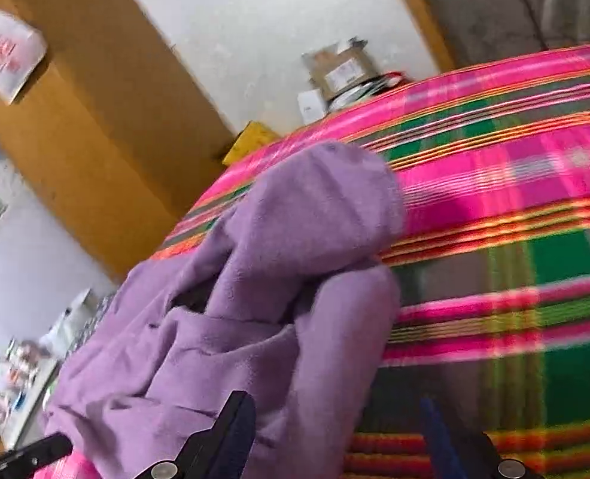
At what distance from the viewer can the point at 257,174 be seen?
0.616 m

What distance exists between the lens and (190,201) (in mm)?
1433

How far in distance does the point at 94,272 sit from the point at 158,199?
0.852 m

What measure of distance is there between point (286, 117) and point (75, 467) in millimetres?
1526

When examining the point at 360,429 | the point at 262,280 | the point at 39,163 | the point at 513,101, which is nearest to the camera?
the point at 360,429

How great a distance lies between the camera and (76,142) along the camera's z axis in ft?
3.931

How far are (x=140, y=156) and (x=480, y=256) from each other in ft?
4.341

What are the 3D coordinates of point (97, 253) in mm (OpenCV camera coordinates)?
(-925, 29, 1546)

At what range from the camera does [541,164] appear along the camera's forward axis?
233mm

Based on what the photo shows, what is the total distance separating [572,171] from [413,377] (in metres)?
0.191

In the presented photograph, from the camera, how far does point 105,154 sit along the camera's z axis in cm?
123.1

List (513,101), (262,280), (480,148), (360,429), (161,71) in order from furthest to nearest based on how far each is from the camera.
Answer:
(161,71) > (513,101) > (480,148) > (262,280) > (360,429)

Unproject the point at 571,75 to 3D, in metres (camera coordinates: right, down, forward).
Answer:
(0.325, -0.225, 0.329)

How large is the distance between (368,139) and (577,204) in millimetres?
306

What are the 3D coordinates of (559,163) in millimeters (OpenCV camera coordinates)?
(194, -67, 223)

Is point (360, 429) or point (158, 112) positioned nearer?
point (360, 429)

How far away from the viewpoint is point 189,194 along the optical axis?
1437 mm

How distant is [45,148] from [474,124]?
1.492 meters

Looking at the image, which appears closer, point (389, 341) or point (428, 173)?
point (389, 341)

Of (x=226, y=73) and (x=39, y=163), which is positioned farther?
(x=226, y=73)

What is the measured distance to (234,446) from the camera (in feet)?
0.294

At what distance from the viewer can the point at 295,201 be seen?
0.196 metres

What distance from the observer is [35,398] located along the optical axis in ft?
3.275
